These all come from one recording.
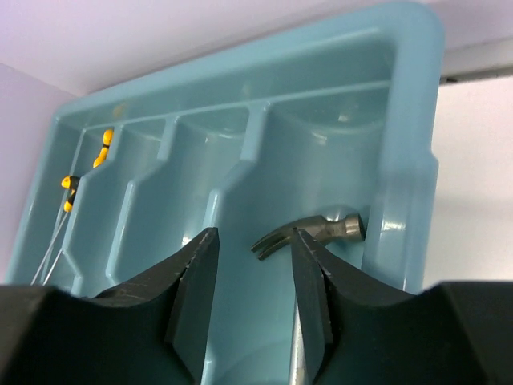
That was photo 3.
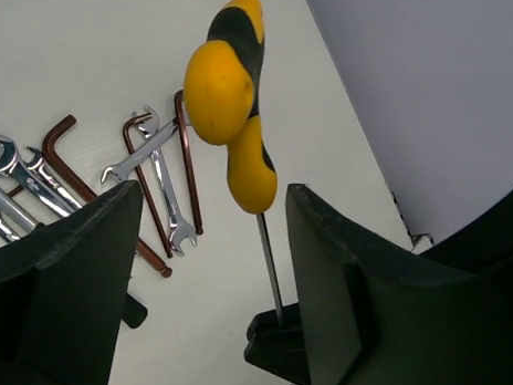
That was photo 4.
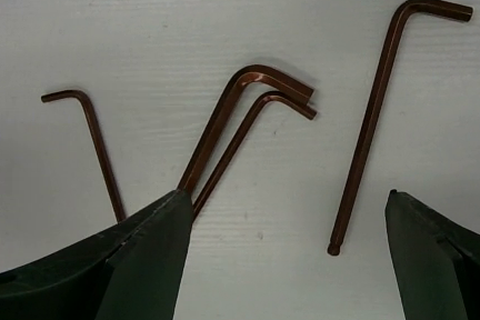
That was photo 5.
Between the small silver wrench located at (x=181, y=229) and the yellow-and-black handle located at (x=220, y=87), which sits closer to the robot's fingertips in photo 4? The yellow-and-black handle.
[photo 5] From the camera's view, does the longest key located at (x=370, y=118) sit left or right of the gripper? Right.
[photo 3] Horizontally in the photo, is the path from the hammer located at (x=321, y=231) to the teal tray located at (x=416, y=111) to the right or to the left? Right.
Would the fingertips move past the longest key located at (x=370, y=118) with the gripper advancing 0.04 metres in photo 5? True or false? False.
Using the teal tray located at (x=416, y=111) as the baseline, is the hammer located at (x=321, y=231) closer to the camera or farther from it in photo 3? Farther.
